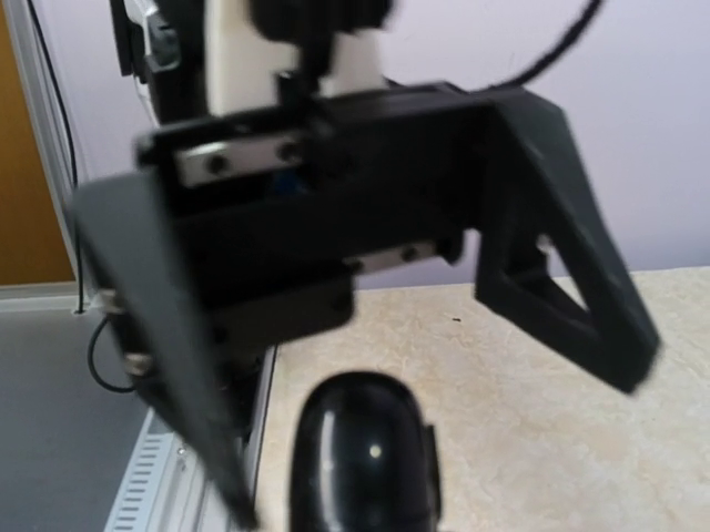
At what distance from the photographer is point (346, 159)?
146mm

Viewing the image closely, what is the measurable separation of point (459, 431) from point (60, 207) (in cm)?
60.4

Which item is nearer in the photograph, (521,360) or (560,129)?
(560,129)

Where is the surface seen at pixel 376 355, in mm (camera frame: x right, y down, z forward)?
(32, 104, 654)

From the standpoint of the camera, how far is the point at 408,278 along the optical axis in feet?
2.688

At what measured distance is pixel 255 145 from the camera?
0.150m

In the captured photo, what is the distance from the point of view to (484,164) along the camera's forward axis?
0.162m

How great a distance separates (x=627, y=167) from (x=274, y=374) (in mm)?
561

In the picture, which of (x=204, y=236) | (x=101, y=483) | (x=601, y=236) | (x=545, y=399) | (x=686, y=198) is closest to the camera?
(x=601, y=236)

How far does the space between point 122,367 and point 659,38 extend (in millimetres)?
809

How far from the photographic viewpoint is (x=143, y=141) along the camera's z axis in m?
0.142

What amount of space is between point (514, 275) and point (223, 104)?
0.325ft

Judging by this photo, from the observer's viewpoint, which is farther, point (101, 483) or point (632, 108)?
point (632, 108)

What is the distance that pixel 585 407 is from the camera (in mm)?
550

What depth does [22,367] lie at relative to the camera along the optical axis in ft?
2.175

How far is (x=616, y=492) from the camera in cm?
45.1

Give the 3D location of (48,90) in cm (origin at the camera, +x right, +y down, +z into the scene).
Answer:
(-39.4, -23.0, 67.1)

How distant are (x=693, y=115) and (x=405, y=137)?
76.2 centimetres

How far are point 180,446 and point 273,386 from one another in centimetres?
12.5

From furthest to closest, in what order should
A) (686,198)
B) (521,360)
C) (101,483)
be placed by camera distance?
(686,198) → (521,360) → (101,483)

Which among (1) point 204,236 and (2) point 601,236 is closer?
(2) point 601,236

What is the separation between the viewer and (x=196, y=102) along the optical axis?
0.849ft

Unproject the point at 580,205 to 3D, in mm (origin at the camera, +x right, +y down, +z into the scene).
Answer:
(56, -15, 131)
